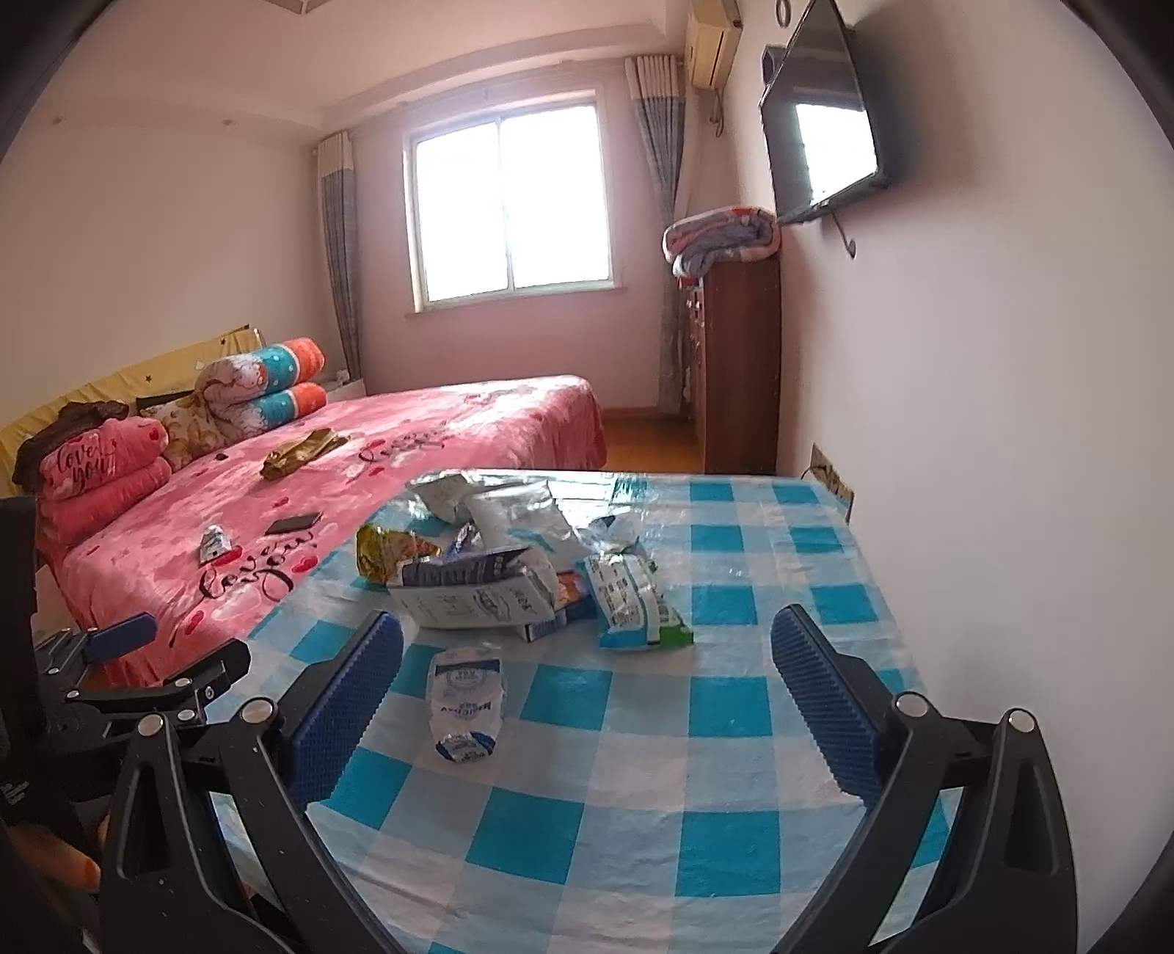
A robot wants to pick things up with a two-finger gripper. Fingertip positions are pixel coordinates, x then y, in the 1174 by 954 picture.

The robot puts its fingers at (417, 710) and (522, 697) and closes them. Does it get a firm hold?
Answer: Yes

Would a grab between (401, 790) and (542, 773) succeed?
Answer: No

